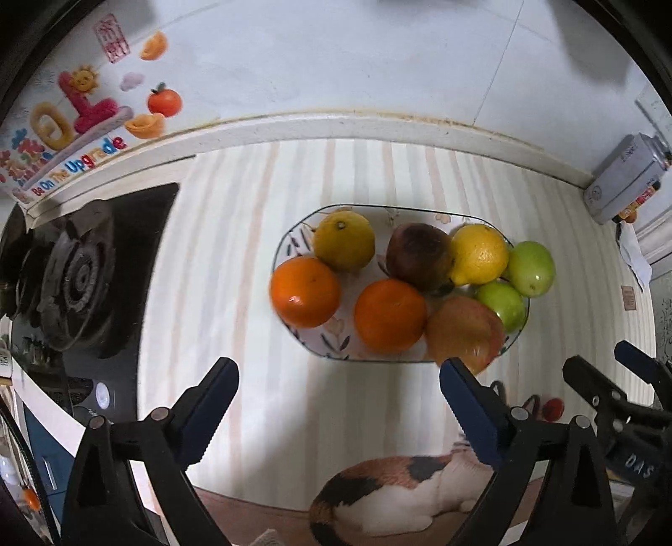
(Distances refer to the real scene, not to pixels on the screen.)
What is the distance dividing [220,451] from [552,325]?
16.87 inches

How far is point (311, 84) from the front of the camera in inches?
9.80

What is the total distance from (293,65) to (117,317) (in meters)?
0.395

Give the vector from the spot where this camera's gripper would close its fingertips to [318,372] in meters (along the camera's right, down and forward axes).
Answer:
(-0.019, 0.051, 0.111)

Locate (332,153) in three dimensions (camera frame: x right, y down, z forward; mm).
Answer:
(-7, -182, 321)

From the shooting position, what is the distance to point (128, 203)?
0.312 meters

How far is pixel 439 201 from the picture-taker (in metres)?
0.296

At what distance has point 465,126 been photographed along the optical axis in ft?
0.940

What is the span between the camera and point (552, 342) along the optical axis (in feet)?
0.787

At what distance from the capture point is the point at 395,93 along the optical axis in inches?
10.10

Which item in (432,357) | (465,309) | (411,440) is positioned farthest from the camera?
(411,440)

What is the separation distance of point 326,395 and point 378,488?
4.70 inches

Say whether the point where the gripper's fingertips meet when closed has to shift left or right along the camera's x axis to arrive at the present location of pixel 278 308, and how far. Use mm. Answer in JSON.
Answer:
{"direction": "left", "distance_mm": 49}

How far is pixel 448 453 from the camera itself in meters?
0.211

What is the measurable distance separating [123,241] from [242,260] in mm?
224

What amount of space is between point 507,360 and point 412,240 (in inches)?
7.19

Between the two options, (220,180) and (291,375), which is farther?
(220,180)

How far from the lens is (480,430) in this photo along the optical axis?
0.068 metres

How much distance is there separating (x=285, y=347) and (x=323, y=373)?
0.150ft

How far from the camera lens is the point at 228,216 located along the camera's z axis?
0.296m

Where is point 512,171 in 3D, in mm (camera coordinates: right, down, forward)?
(281, -183, 316)

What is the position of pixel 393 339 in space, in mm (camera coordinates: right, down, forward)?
(45, 44, 201)

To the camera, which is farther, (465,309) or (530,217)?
(530,217)

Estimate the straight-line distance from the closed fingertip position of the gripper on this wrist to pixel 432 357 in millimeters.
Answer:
103

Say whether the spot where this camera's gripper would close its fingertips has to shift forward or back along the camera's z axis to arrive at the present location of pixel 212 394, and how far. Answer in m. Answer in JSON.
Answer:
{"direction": "back", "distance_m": 0.048}

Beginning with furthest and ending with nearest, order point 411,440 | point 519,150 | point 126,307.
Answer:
point 519,150 > point 126,307 > point 411,440

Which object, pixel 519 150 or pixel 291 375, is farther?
pixel 519 150
